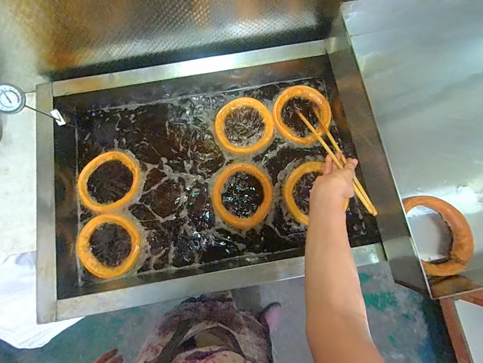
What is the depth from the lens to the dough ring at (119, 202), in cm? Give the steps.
Edges: (76, 182), (141, 182)
Actual size across the view ≈ 17.2 cm
Apparent size = 141 - 76 = 65 px
Focal length ≈ 230 px
Depth = focal length × actual size / apparent size = 230 × 17.2 / 65 = 60.9 cm
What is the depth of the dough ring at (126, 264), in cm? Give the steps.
Edges: (75, 246), (141, 246)
Actual size across the view ≈ 16.6 cm
Apparent size = 141 - 75 = 66 px
Depth = focal length × actual size / apparent size = 230 × 16.6 / 66 = 57.8 cm
